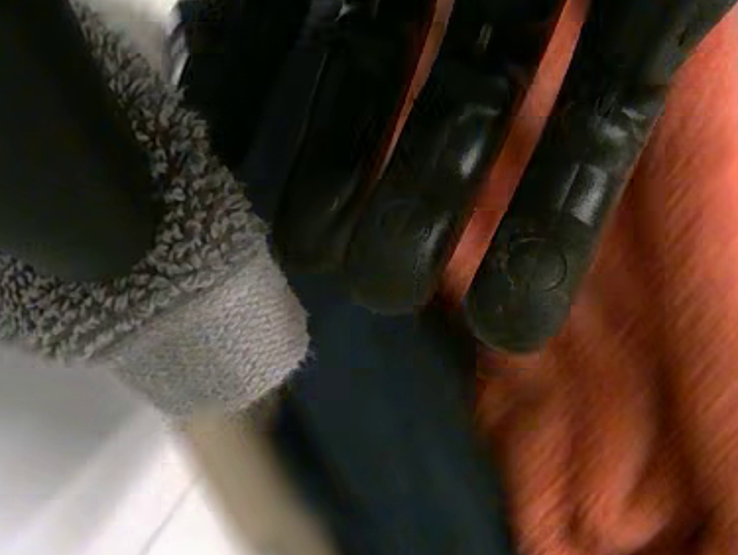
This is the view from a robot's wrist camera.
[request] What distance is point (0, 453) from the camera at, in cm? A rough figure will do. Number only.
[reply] 18
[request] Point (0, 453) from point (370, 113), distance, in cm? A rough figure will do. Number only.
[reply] 12
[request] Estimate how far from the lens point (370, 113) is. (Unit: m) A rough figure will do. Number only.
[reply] 0.13
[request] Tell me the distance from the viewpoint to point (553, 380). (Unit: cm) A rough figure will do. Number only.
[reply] 20
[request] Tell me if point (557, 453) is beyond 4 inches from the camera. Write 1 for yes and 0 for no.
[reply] 1
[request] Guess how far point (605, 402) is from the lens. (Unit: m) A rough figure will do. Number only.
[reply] 0.19
